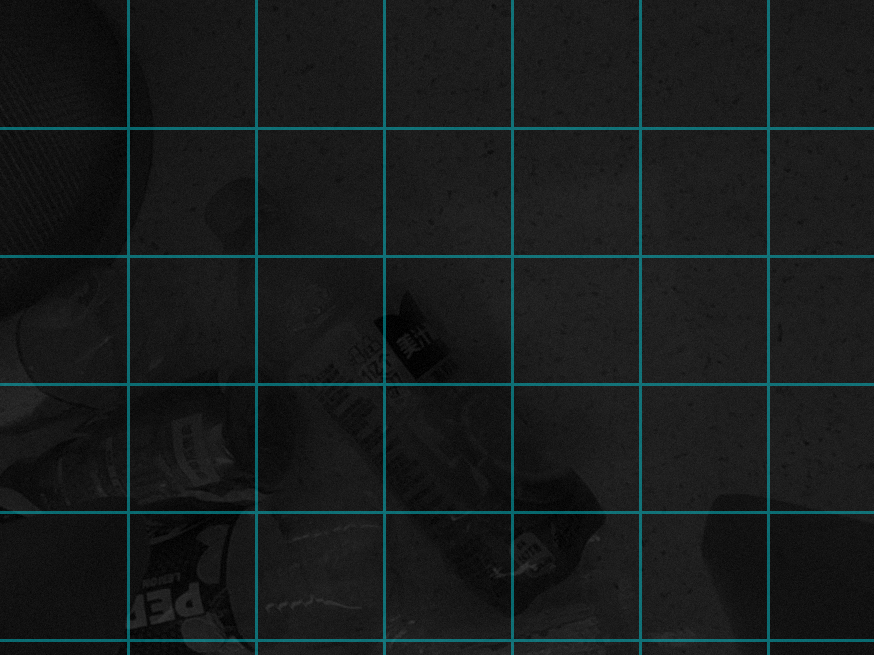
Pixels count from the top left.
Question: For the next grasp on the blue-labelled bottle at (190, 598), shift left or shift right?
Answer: Pretty sure it's left.

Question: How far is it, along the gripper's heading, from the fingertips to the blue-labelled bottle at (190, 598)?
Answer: Around 75 mm forward.

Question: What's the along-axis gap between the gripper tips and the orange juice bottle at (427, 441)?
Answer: That'd be 94 mm.

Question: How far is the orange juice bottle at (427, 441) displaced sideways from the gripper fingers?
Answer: Around 3 mm right.

